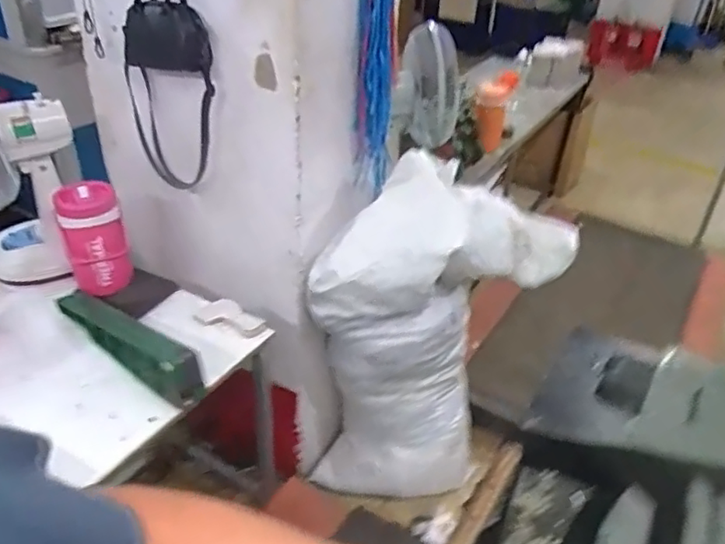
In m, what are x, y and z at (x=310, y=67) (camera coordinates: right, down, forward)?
(-0.105, -0.417, 1.260)

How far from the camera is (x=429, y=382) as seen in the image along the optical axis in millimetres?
1720

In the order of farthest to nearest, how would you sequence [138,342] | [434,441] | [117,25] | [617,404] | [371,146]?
[434,441], [371,146], [117,25], [138,342], [617,404]

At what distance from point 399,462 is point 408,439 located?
4.86 inches

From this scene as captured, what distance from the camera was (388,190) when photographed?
139.6cm

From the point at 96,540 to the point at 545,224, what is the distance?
128.3 centimetres

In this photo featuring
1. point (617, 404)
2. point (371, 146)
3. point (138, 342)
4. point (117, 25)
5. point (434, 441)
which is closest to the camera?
point (617, 404)

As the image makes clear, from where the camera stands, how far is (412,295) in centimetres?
138.7

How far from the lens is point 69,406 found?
48.47 inches

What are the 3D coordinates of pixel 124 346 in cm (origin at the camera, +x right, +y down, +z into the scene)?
(-50.7, 16.0, 131.7)

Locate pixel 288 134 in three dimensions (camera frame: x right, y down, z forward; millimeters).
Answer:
(-159, -297, 1340)

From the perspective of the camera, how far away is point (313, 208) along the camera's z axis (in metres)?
1.48

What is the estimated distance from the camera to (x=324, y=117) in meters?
1.39

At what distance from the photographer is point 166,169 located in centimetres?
146.8

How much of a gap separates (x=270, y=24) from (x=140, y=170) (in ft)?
2.21

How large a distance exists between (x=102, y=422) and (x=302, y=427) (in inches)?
30.27

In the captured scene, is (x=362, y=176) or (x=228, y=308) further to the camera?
(x=362, y=176)

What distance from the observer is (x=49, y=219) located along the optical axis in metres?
1.62

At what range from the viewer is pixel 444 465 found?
74.23 inches

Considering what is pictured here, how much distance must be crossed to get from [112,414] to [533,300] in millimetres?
1780

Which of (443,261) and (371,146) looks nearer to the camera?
(443,261)

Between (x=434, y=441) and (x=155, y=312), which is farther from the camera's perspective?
(x=434, y=441)

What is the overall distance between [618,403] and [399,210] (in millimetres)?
646
